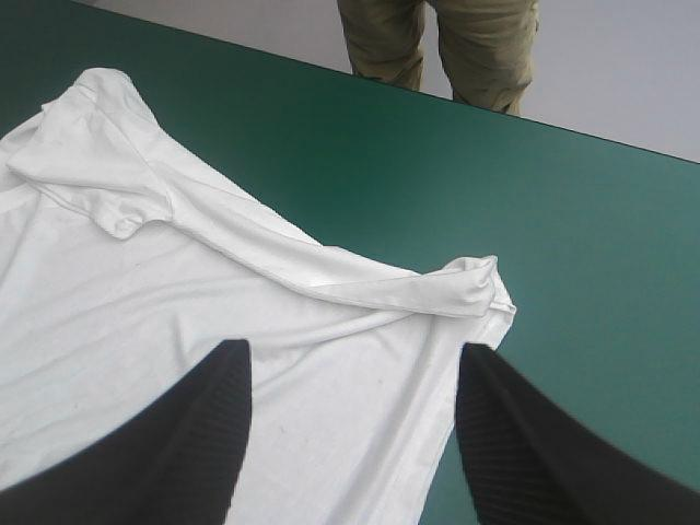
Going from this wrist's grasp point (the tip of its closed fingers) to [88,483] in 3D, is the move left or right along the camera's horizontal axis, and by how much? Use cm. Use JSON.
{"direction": "left", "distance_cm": 3.3}

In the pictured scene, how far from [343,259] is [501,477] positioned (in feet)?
1.46

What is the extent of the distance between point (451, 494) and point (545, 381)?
12.9cm

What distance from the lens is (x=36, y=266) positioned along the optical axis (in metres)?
0.55

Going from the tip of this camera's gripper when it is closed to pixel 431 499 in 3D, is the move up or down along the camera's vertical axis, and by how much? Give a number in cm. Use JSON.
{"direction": "down", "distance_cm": 17.8}

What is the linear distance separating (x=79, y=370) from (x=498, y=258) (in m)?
0.41

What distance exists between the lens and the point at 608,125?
1.55 metres

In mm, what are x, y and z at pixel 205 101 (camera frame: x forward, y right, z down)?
(678, -180, -169)

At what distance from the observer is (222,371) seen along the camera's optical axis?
100mm

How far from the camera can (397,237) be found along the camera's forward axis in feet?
1.85

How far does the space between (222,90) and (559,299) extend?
46.8 centimetres

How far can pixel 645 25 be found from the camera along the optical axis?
174.9cm

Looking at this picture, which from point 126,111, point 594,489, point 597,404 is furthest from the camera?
point 126,111

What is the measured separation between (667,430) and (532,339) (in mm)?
126

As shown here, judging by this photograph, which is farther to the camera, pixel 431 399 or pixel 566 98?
pixel 566 98

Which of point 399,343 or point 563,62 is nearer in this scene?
point 399,343

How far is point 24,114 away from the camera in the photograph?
26.66 inches

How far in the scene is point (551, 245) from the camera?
550mm

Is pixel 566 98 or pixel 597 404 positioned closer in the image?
pixel 597 404

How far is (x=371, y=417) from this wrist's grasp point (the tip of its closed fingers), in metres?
0.37

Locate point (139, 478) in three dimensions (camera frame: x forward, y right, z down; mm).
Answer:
(68, -26, 30)

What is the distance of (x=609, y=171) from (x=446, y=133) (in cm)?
18.1

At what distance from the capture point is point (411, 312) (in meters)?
0.51

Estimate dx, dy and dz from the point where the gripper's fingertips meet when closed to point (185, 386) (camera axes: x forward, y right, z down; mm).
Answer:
(-27, -30, -6)

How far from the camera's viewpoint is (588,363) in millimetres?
487

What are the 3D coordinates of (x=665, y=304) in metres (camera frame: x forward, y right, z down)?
(0.512, 0.297, 0.064)

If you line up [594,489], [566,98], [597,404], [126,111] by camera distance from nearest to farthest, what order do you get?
[594,489] < [597,404] < [126,111] < [566,98]
